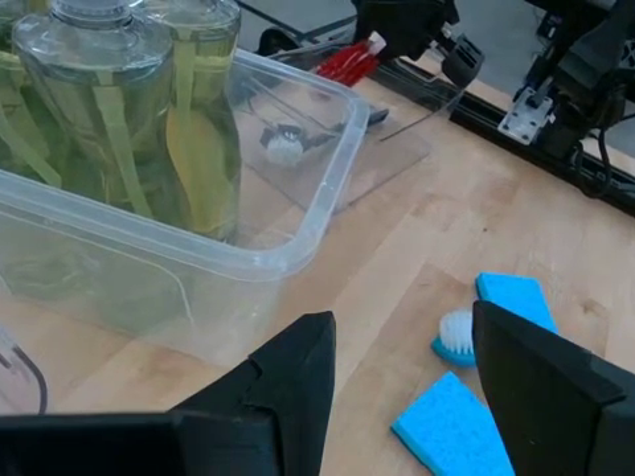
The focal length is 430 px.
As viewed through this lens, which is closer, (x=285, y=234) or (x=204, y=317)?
(x=204, y=317)

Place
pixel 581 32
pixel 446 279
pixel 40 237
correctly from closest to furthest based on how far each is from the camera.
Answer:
pixel 40 237 < pixel 446 279 < pixel 581 32

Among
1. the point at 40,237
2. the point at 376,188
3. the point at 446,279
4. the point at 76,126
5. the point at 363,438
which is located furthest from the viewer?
the point at 376,188

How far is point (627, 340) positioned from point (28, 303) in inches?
20.29

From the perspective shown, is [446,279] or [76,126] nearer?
[76,126]

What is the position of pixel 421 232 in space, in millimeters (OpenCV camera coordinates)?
(110, -6, 443)

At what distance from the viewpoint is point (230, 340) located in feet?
0.93

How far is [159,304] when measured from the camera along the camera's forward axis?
26.7 centimetres

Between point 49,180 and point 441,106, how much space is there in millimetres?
525

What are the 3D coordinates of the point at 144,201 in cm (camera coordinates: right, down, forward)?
(-9.8, -2.1, 25.6)

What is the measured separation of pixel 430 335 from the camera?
1.170 ft

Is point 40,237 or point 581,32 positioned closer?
point 40,237

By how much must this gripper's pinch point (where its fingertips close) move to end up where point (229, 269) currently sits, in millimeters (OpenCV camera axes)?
(-59, -7, 82)

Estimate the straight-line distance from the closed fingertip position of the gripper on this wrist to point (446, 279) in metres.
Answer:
0.31

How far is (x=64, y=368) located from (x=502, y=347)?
301 millimetres

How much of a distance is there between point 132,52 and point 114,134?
4.1cm

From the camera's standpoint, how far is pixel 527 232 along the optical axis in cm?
47.4

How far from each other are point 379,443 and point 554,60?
0.60 metres

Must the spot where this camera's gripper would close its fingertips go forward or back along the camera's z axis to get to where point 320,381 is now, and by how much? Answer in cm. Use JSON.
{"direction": "back", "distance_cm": 2.3}

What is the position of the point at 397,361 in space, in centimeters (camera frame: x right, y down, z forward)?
(6.4, 9.8, 33.5)

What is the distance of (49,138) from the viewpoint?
0.815 ft

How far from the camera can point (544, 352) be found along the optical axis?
0.231 feet

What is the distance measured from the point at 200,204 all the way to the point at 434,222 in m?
0.26

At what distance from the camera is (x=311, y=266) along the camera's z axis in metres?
0.39

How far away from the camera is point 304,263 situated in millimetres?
203

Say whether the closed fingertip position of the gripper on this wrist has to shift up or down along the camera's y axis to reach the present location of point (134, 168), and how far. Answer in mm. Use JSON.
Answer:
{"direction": "up", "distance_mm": 57}

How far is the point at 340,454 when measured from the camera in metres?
0.28
